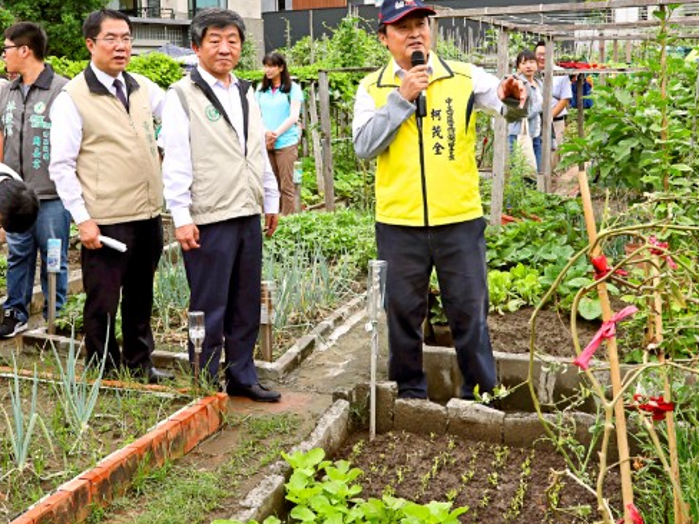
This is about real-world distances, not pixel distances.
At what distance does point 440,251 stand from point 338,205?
5576mm

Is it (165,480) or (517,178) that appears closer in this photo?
(165,480)

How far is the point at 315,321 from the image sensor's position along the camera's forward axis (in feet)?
18.6

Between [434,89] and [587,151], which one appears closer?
[434,89]

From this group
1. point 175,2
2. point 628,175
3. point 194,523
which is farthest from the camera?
point 175,2

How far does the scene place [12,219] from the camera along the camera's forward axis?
4.07 meters

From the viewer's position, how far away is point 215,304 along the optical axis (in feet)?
13.9

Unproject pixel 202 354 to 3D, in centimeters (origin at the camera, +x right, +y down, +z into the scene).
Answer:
(-75, 47, 432)

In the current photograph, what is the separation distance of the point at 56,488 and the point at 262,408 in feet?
4.31

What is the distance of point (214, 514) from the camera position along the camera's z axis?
3.12m

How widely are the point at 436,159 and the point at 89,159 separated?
1.74 meters

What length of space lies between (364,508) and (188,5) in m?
28.5

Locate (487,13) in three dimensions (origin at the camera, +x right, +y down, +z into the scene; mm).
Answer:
(1148, -2067, 6965)

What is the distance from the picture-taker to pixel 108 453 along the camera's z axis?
3.41 m

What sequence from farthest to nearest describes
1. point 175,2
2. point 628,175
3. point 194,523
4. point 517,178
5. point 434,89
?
point 175,2 → point 517,178 → point 628,175 → point 434,89 → point 194,523

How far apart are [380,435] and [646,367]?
1.98m

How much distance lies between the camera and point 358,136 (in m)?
3.96

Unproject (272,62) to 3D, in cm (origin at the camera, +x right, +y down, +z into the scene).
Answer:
(-75, -196, 816)

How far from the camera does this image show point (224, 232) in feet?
13.7

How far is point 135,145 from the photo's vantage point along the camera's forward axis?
168 inches

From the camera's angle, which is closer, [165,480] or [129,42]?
[165,480]

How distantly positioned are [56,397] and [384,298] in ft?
5.33

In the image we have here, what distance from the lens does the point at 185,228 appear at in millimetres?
4048
